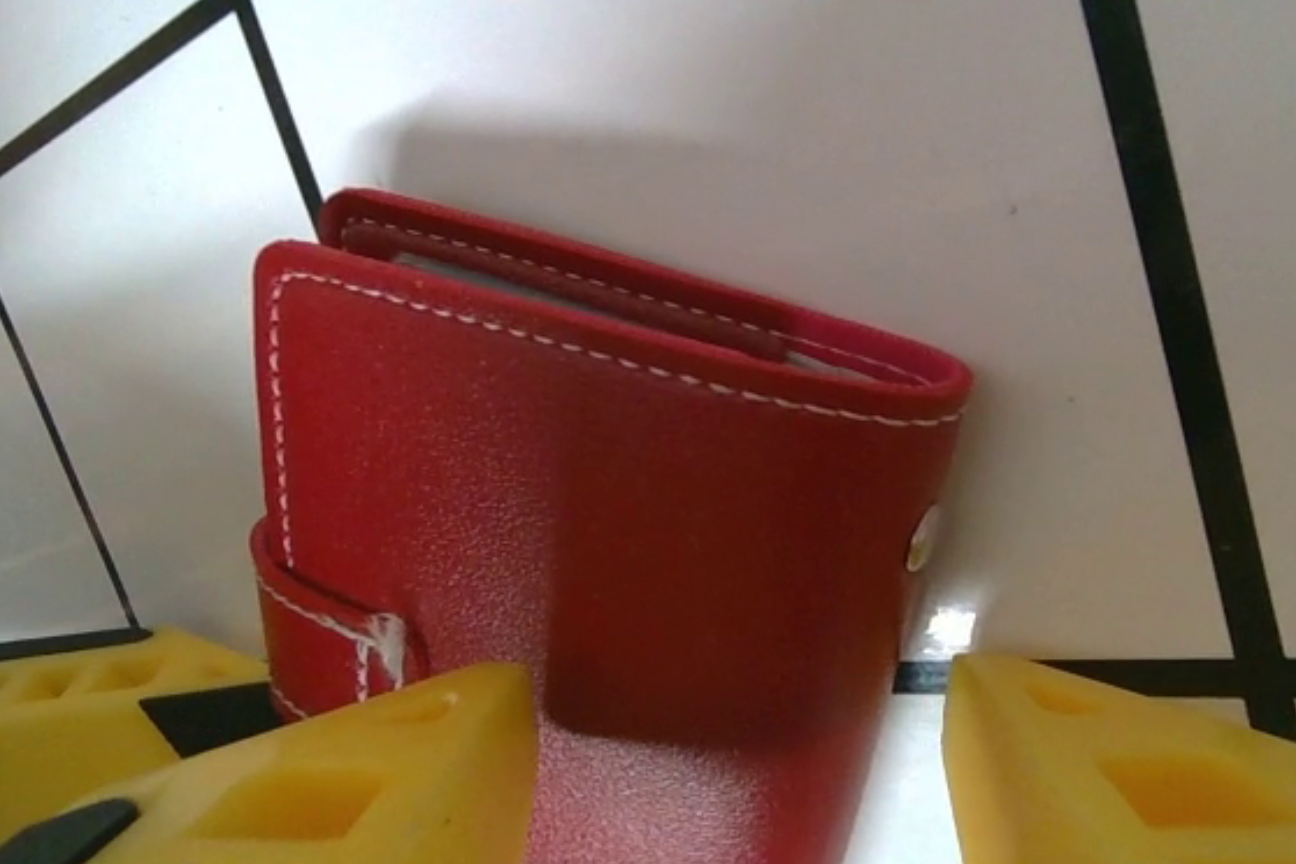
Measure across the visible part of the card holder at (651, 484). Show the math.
True span ≈ 7.3 cm
Edges: (267, 497), (889, 670)
Span in pixels = √((889 − 267)² + (670 − 497)²) = 646 px
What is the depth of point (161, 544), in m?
0.170
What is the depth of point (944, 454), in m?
0.085
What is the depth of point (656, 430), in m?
0.083
